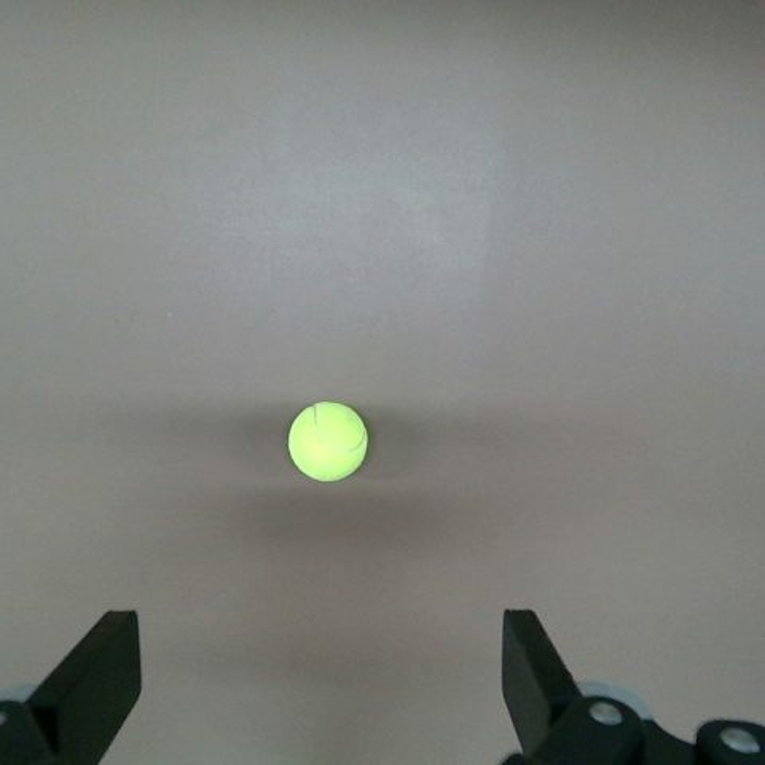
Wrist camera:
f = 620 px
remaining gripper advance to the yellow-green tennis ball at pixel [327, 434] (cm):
30.1
